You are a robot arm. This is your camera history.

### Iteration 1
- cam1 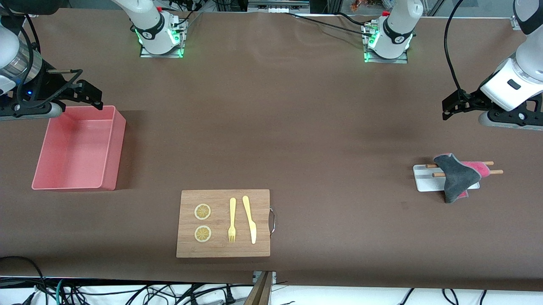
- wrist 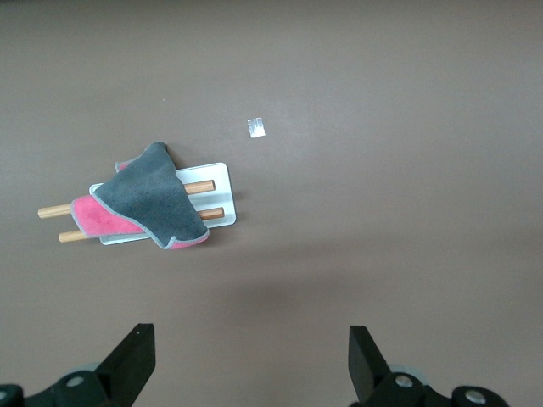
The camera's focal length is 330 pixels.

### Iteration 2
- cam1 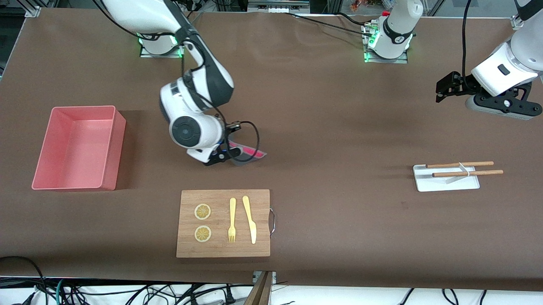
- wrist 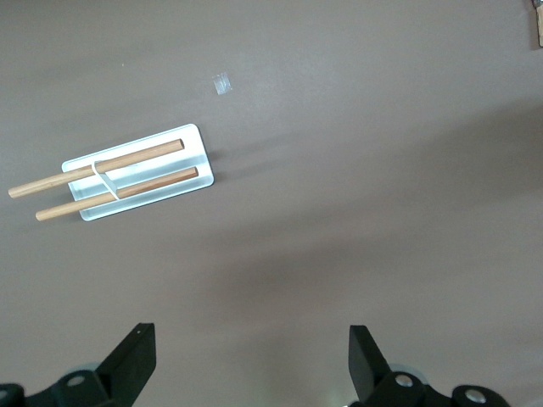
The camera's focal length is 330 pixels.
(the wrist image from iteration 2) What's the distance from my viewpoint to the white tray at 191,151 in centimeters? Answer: 54.9 cm
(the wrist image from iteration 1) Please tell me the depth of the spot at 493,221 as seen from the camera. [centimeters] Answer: 55.3 cm
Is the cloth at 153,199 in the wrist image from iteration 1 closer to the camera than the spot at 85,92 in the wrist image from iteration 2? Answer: Yes
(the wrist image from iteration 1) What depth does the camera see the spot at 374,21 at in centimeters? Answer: 52.8 cm
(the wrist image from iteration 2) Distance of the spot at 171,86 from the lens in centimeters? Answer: 53.3 cm
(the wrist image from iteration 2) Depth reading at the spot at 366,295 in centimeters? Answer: 60.2 cm
